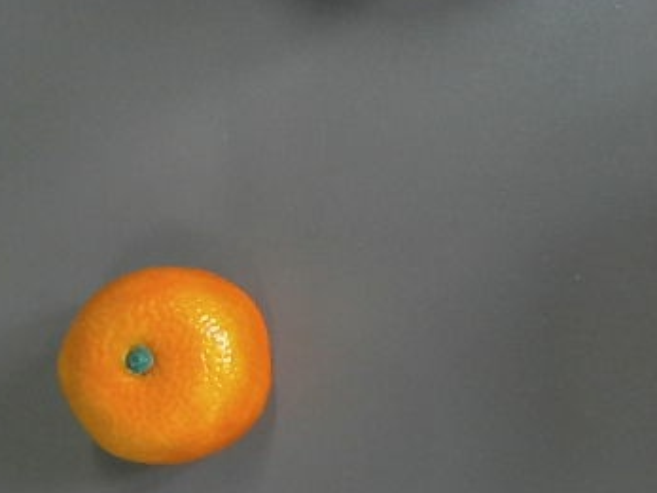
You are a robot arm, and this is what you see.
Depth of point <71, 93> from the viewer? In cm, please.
38.2
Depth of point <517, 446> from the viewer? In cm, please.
32.8
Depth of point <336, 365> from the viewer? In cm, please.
34.6
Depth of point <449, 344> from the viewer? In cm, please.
33.8
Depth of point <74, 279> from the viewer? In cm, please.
37.2
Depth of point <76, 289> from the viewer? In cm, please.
37.1
